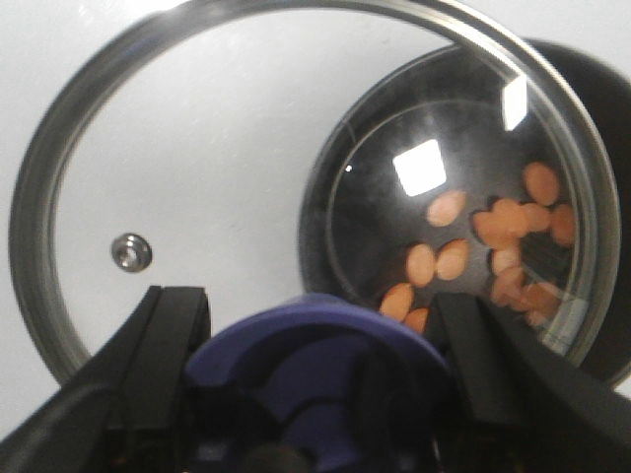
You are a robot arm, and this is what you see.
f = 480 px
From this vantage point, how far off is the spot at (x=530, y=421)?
Estimated at 84 mm.
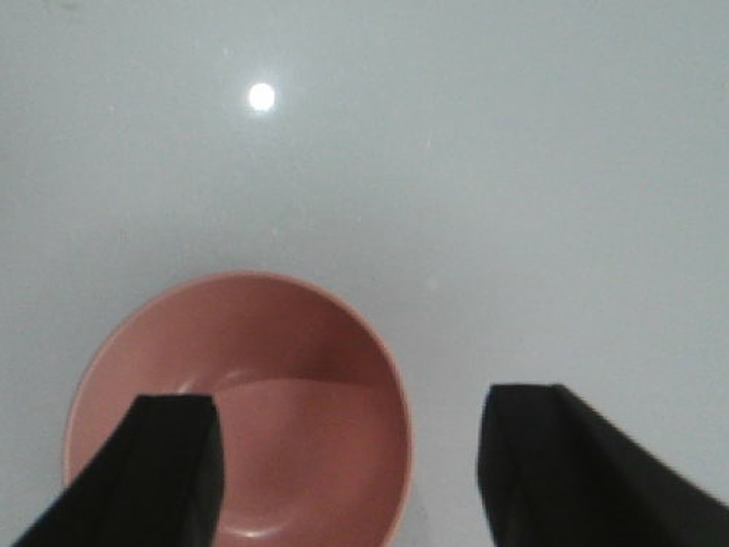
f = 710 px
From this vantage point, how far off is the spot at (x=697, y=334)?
Estimated at 352 mm.
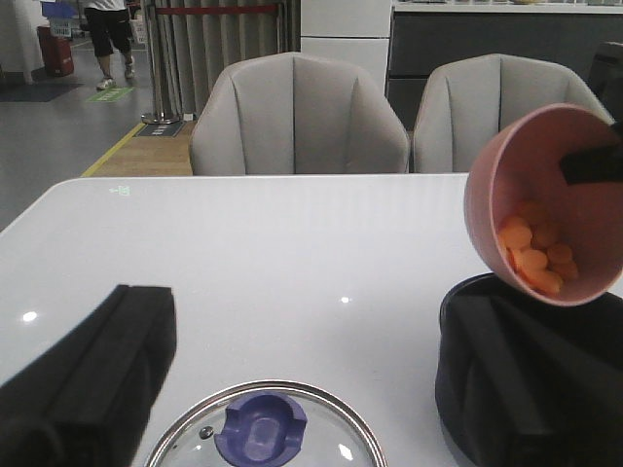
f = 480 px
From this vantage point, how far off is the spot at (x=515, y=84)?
Estimated at 1177 mm.
